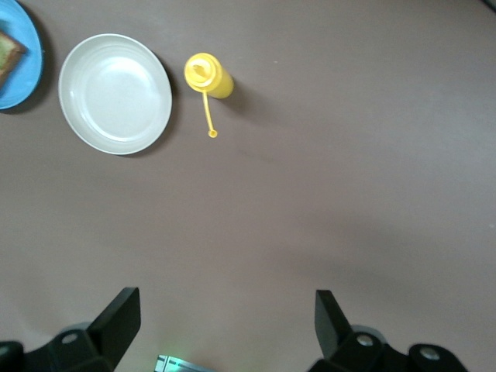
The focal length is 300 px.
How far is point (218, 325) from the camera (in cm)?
62.4
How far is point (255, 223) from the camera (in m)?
0.567
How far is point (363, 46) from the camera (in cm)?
48.4
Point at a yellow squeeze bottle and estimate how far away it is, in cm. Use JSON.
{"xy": [208, 74], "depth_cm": 37.0}
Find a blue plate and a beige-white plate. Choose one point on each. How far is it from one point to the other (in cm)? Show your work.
Blue plate: at (20, 73), depth ≈ 53.1 cm
Beige-white plate: at (117, 93), depth ≈ 52.4 cm
Offset across the image ≈ 18.1 cm
Depth offset = 53.1 − 52.4 = 0.7 cm
Straight-line distance = √(offset across the image² + depth offset²) = √(18.1² + 0.7²) = 18.1 cm
